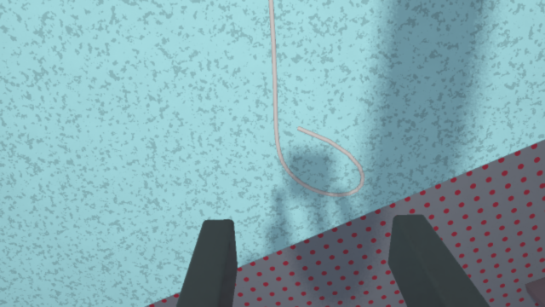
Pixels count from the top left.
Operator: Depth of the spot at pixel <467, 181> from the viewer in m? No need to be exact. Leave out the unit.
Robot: 1.18
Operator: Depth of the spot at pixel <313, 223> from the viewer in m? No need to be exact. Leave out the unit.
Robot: 0.41
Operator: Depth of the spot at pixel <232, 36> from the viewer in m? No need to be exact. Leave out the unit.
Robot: 0.33
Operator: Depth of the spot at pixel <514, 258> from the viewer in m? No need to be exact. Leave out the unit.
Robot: 1.32
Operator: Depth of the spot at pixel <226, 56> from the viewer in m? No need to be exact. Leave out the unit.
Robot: 0.34
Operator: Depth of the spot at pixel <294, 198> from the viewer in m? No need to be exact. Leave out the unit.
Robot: 0.40
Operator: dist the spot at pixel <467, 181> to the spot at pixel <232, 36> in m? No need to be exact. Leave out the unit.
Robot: 1.12
